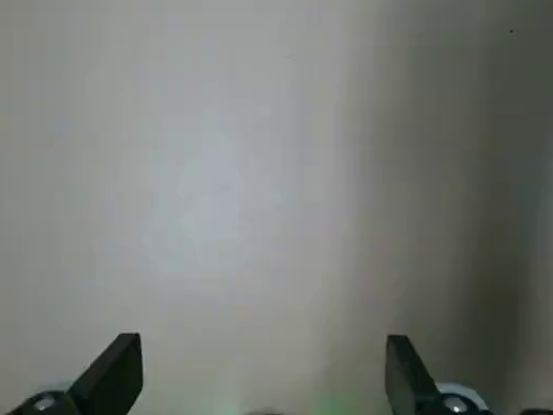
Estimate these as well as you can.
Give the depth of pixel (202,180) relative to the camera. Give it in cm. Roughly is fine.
61
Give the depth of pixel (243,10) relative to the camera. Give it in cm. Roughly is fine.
55
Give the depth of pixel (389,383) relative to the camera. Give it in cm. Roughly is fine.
13
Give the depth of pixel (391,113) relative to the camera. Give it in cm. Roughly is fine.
57
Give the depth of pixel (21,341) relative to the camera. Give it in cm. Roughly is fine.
69
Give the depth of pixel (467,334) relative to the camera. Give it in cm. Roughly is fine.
65
